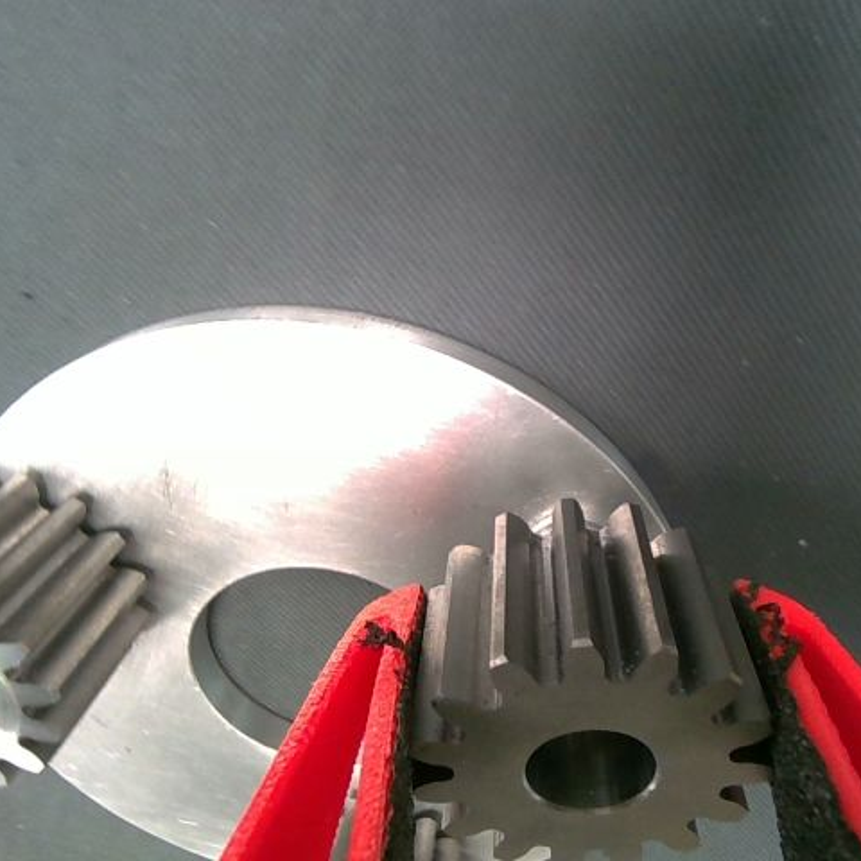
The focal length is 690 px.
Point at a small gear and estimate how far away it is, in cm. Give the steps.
Position in the image: (591, 713)
Endpoints: (420, 678), (756, 678)
Span in the image = 756 - 420 = 336 px
Real span ≈ 3.8 cm
Depth = focal length × real span / span in the image = 690 × 3.8 / 336 = 7.8 cm
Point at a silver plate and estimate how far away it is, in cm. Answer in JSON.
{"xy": [255, 440], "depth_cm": 10.8}
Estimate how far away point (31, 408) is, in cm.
10.7
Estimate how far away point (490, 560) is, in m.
0.089
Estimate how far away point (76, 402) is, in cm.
10.6
